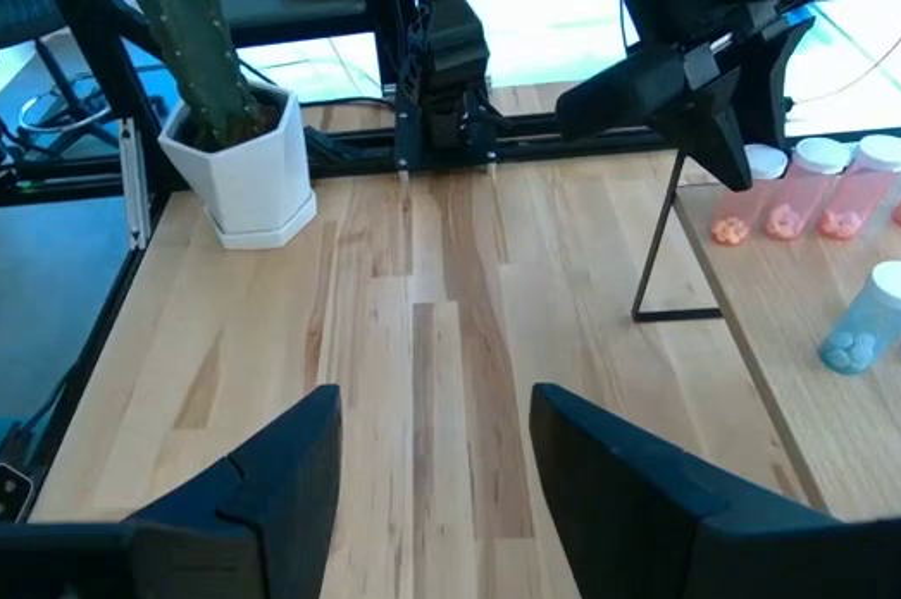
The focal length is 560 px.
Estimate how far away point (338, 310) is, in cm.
56.2
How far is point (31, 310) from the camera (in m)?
1.784
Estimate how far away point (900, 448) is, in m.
0.268
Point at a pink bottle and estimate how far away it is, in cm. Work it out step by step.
Position in the image: (884, 154)
Edge pixels: (842, 177), (882, 198)
Span in pixels = sqrt((882 - 842)**2 + (198 - 177)**2) = 45 px
Real span ~ 2.6 cm
Distance from the camera = focal length * real span / span in pixels = 560 * 2.6 / 45 = 32.4 cm
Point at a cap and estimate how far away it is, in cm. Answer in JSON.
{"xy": [900, 281], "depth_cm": 25.5}
